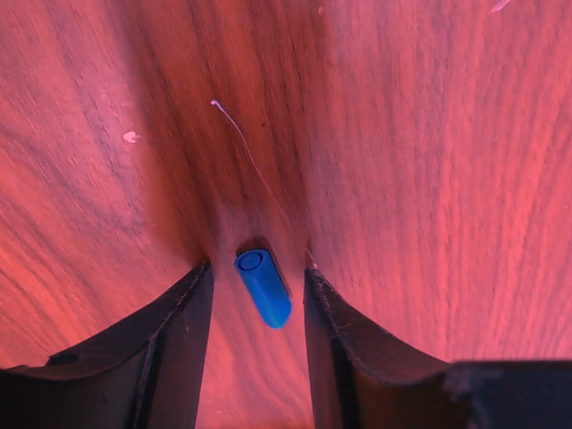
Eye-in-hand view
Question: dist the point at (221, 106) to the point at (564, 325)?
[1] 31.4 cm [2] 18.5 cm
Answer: 2

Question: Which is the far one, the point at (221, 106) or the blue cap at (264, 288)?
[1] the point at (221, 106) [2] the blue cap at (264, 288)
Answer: 2

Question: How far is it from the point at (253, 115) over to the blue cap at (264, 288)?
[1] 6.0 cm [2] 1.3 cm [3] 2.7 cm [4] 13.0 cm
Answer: 1

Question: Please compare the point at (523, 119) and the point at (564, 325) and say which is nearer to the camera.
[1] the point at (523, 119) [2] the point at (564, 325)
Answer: 1

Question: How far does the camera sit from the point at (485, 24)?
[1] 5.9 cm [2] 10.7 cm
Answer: 2

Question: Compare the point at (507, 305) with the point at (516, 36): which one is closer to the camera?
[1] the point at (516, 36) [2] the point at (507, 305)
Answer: 1

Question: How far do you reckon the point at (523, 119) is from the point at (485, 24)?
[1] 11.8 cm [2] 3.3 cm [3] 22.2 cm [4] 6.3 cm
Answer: 2

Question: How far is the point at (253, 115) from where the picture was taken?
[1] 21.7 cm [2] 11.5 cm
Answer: 2

